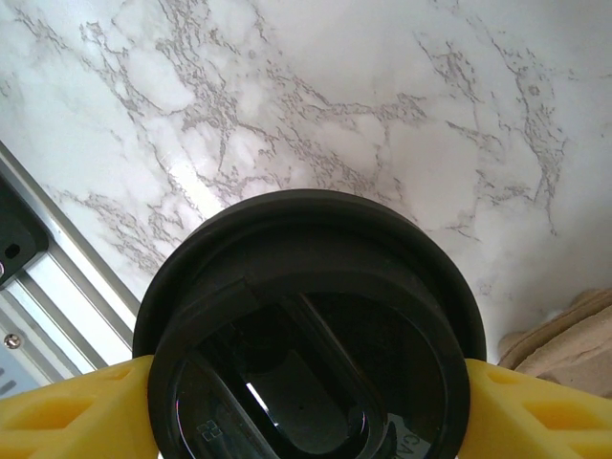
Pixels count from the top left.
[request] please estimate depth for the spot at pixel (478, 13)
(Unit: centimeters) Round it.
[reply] 17 centimeters.
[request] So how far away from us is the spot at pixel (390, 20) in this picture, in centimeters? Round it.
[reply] 18 centimeters.
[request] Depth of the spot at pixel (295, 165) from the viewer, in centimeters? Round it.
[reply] 20 centimeters.
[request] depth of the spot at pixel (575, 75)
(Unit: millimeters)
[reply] 174 millimeters.
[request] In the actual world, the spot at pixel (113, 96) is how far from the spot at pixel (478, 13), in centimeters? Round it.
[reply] 19 centimeters.
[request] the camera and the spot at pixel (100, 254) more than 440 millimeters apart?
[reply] Nope.
